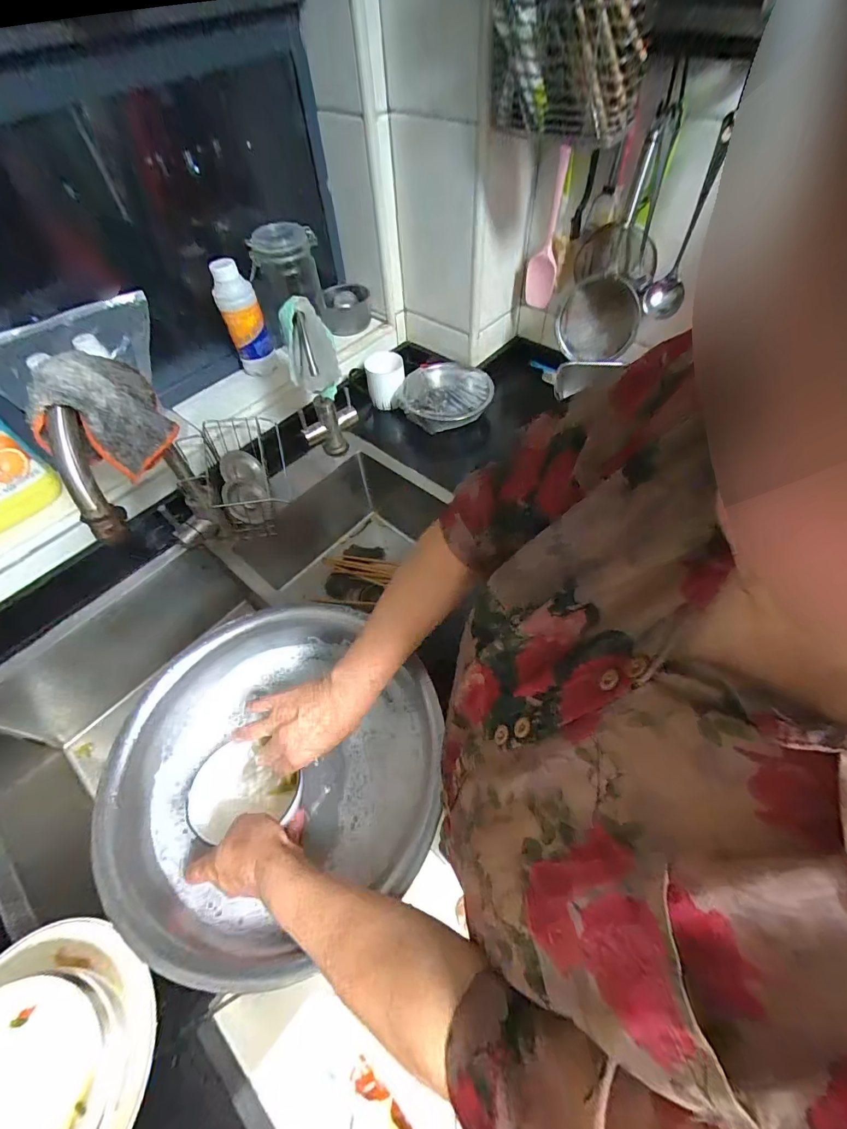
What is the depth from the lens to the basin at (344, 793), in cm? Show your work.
Edges: (274, 608), (271, 990)
Physical size across the line of sight ≈ 41.1 cm
Size in the image = √((274 - 271)² + (990 - 608)²) = 382 px
Focal length ≈ 430 px
Depth = focal length × physical size / size in the image = 430 × 41.1 / 382 = 46.3 cm
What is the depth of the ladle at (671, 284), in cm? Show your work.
Edges: (736, 108), (642, 308)
Physical size across the line of sight ≈ 32.5 cm
Size in the image = √((736 - 642)² + (308 - 108)²) = 221 px
Depth = focal length × physical size / size in the image = 430 × 32.5 / 221 = 63.2 cm
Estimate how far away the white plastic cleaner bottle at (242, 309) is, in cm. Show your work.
Edges: (217, 259), (267, 374)
Physical size across the line of sight ≈ 22.6 cm
Size in the image = √((267 - 217)² + (374 - 259)²) = 125 px
Depth = focal length × physical size / size in the image = 430 × 22.6 / 125 = 77.7 cm
